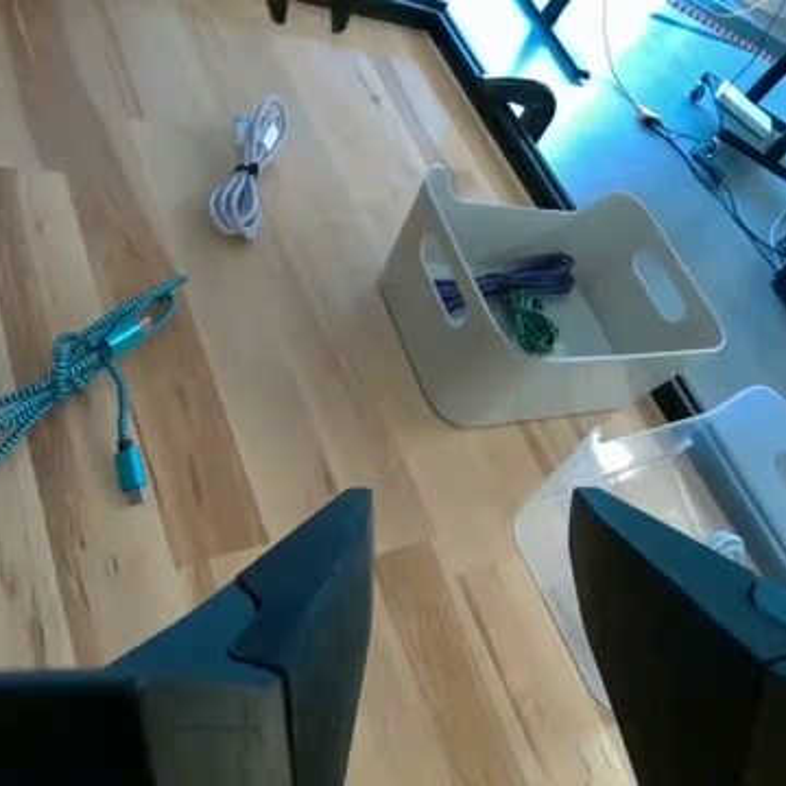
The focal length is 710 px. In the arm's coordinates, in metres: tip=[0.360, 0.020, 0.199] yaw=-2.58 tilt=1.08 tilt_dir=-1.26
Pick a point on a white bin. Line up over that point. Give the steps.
White bin: at (636, 319)
Going straight down, the gripper lands at: (208, 764)
Offset right in the picture ~ 0.243 m
Offset up in the picture ~ 0.301 m
Picture right, in the arm's axes = (cos(yaw), sin(yaw)) = (cos(-2.58), sin(-2.58)) = (-0.846, -0.533)
Picture up, in the arm's axes = (-sin(yaw), cos(yaw)) = (0.533, -0.846)
Move = offset right * picture right + offset up * picture up = 0.243 * (-0.846, -0.533) + 0.301 * (0.533, -0.846) = (-0.045, -0.384) m
New position = tip + move = (0.360, 0.020) + (-0.045, -0.384) = (0.315, -0.364) m
Length of the move = sqrt((-0.045)**2 + (-0.384)**2) = 0.387 m
Lined up to begin with (within 0.02 m)? 0.387 >= 0.02, so no
